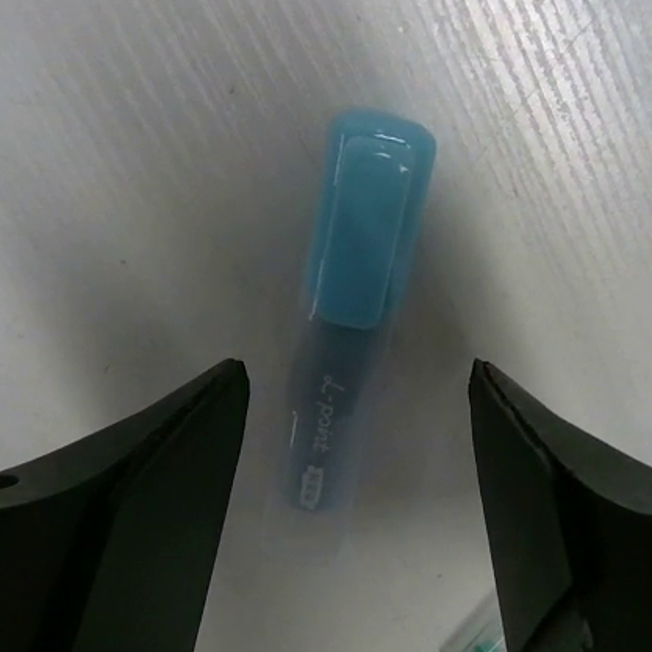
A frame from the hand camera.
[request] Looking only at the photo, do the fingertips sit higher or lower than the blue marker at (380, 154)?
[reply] Lower.
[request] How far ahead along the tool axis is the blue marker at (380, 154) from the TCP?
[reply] Approx. 2.2 centimetres.
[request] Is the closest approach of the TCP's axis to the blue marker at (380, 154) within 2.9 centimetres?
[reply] No.
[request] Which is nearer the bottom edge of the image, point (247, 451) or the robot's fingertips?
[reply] Point (247, 451).
